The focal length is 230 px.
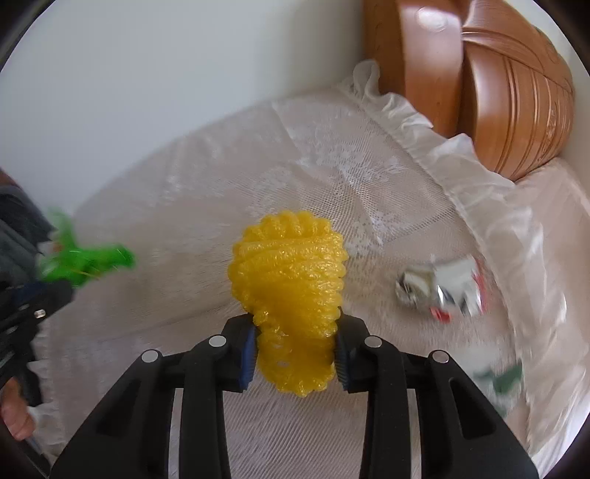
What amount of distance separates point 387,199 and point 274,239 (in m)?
0.112

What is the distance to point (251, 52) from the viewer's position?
23.9 cm

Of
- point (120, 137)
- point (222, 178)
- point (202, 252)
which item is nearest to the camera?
point (202, 252)

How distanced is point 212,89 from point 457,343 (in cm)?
41.5

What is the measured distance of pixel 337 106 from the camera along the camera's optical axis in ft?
0.823

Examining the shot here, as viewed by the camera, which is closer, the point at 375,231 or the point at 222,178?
the point at 375,231

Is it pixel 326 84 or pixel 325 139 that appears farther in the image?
pixel 326 84

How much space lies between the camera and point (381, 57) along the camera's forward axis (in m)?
0.221

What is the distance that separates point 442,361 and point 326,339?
0.160 ft

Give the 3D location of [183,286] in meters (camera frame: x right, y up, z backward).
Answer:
(-0.091, -0.036, -0.168)

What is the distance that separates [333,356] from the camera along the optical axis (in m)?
0.089

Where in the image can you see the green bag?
[85, 262]

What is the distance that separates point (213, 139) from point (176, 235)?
0.144 m

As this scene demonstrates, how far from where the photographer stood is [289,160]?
8.34 inches

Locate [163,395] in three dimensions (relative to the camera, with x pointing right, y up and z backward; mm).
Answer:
(-45, -52, -55)

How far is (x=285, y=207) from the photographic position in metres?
0.185

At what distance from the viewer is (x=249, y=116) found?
272 mm

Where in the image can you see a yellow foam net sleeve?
(291,287)

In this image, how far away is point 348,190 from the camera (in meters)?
0.183
